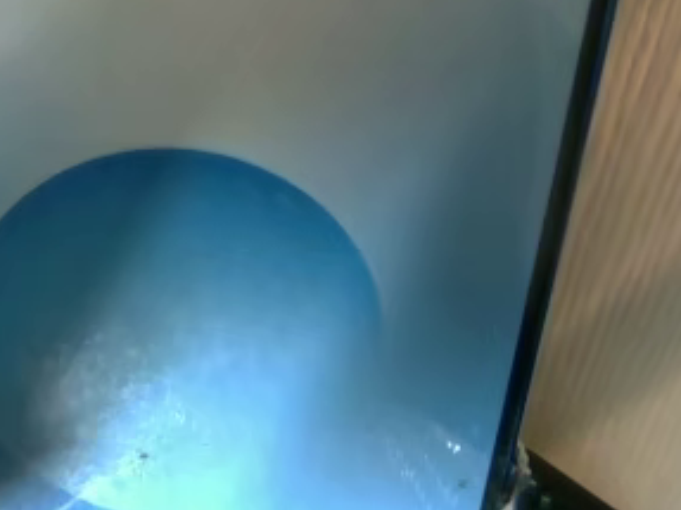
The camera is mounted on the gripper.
The spot at (65, 482) sits 3.3 inches from the camera.
Looking at the spot at (433, 421) and the spot at (644, 463), what sits nearer the lens is the spot at (433, 421).
The 3D distance between the spot at (323, 494) and the spot at (65, 482) comes to 1.1 inches.
distance from the spot at (205, 103) to the spot at (644, 463) is roughly 18.9 inches
Of the spot at (665, 46) and the spot at (323, 494), the one nearer the lens is the spot at (323, 494).
The Euclidean distance from the spot at (665, 46) to the spot at (499, 250) measures 5.9 inches.
